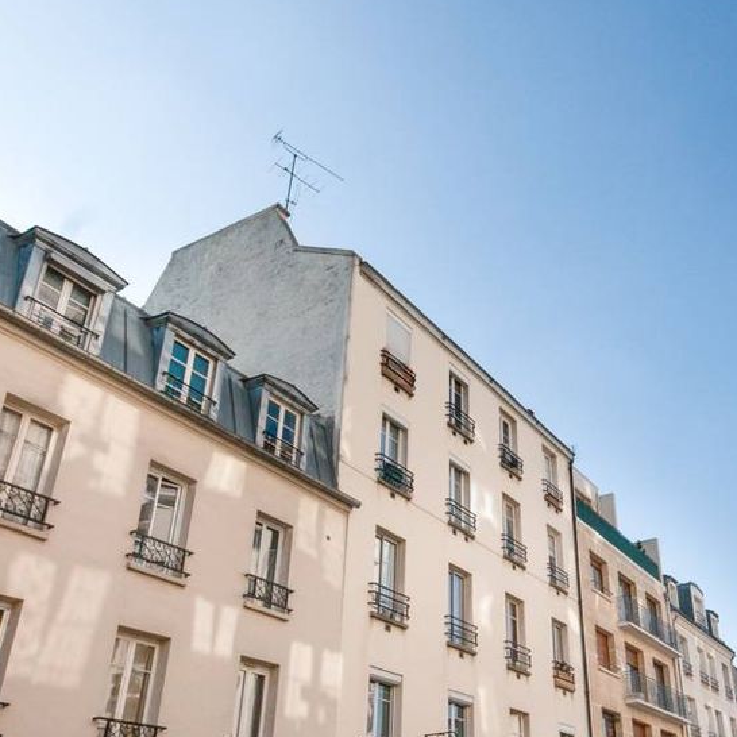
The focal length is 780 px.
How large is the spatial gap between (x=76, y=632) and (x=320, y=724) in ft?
16.9

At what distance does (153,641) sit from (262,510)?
10.6 feet

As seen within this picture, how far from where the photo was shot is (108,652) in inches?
460

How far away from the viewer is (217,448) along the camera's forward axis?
1460 cm

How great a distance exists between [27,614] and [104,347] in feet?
15.0

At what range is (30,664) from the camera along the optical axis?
10.8 m

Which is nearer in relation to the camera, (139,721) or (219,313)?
(139,721)

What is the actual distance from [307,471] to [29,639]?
256 inches

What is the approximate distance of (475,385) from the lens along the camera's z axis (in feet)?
76.6

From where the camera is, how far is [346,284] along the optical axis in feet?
63.8

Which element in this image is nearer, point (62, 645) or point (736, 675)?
point (62, 645)

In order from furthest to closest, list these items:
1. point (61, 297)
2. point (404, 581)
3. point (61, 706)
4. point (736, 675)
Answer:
point (736, 675) → point (404, 581) → point (61, 297) → point (61, 706)

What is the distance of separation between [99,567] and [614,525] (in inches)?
972

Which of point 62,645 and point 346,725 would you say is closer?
point 62,645

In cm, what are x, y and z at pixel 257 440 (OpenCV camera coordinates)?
(-216, 145, 1566)

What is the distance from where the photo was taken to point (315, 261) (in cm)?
2059

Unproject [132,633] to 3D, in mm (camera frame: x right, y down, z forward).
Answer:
(-3610, 4118, 12300)

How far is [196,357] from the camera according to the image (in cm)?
1564

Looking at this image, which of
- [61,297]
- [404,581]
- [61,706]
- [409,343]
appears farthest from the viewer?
[409,343]

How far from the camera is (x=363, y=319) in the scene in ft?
64.3

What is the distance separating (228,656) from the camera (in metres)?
13.2

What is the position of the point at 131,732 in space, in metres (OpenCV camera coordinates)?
(-3.44, 5.34, 11.56)

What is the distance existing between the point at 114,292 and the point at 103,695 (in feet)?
21.6
